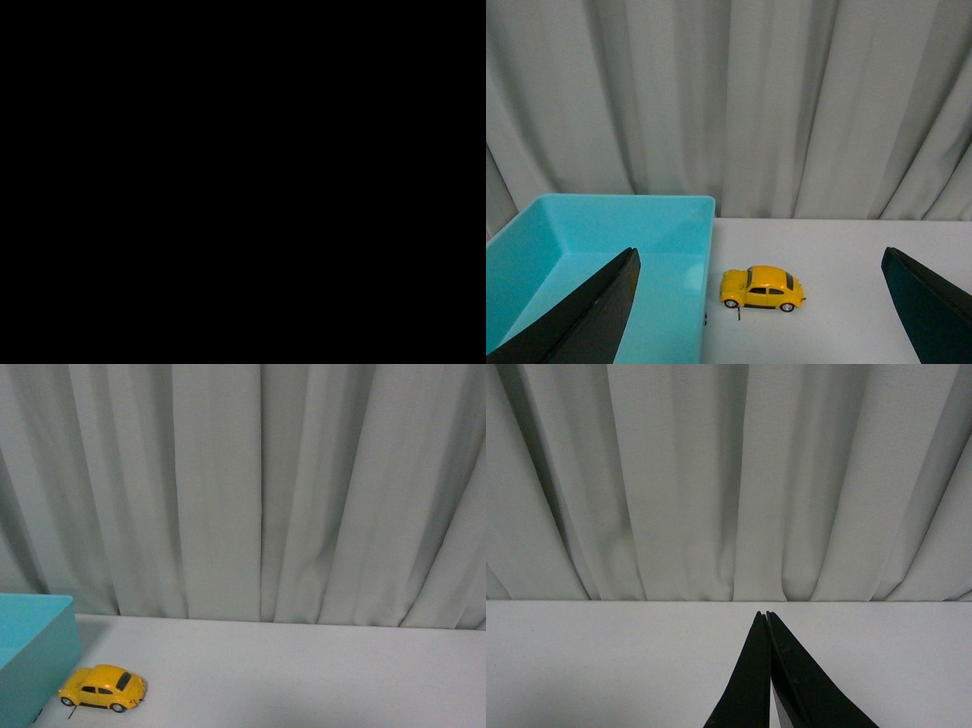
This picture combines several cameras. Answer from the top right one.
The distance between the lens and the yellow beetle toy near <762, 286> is 36 centimetres.
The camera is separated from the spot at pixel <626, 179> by 49 centimetres.
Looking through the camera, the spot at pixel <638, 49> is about 38 centimetres away.
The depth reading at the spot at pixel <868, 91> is 39 centimetres.
